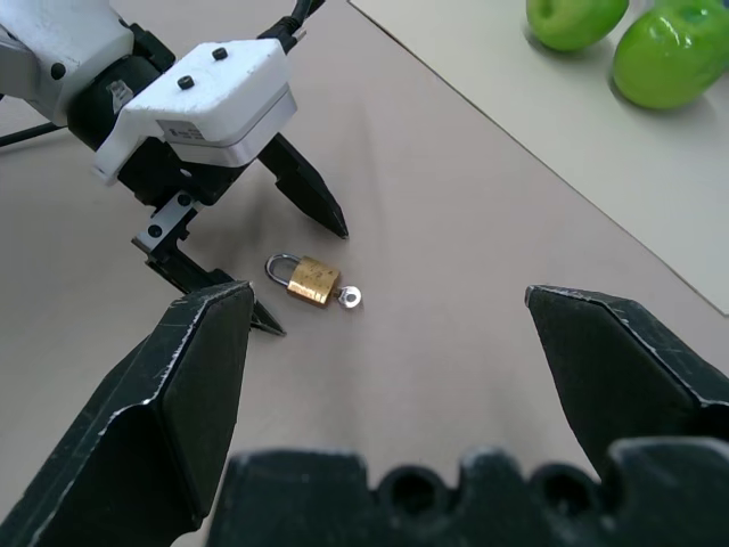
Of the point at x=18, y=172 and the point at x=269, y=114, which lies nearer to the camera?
That would be the point at x=269, y=114.
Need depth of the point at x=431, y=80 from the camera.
Depth: 13.2 in.
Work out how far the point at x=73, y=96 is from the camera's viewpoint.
Around 6.6 in.
